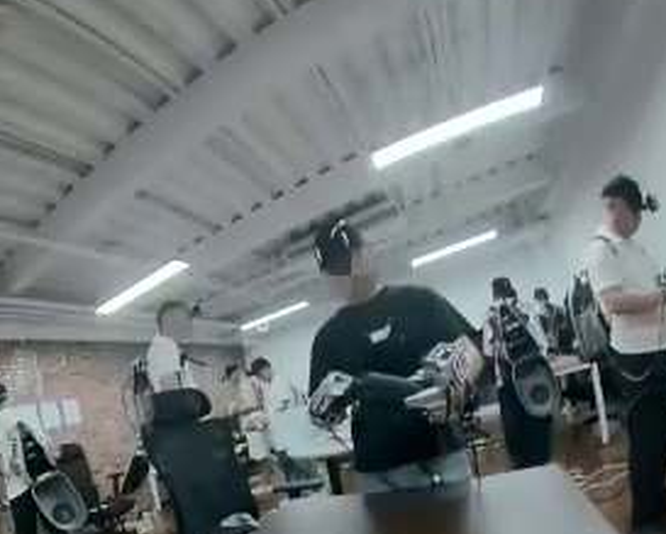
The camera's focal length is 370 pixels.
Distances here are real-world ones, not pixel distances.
(1) How far do you reckon the spot at pixel (203, 342) is from the spot at pixel (245, 354)?
Solution: about 0.69 m
(2) Report the point-to-point distance between the spot at pixel (96, 445) and the spot at pixel (469, 201).
Solution: about 5.37 m
(3) How far off is the spot at pixel (330, 174) from whoever took this picture?
Solution: about 3.69 m
(4) Please give distance of the spot at pixel (337, 130) from the spot at pixel (301, 332).
Solution: about 2.83 m
